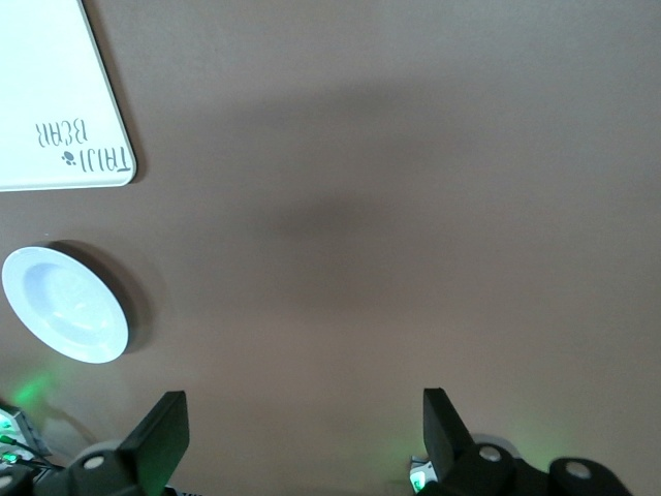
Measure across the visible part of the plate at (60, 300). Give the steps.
Actual size ≈ 21.7 cm
Edges: (12, 252), (117, 357)
Size in pixels = sqrt((117 - 12)^2 + (357 - 252)^2) = 148 px
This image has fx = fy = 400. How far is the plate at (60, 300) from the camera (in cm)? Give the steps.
Distance from the camera = focal length * actual size / size in pixels = 400 * 21.7 / 148 = 58.6 cm
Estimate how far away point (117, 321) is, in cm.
61.1
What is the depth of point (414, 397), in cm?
57.4
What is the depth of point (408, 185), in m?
0.43
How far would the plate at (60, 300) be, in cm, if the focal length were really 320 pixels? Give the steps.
Distance from the camera = focal length * actual size / size in pixels = 320 * 21.7 / 148 = 46.9 cm
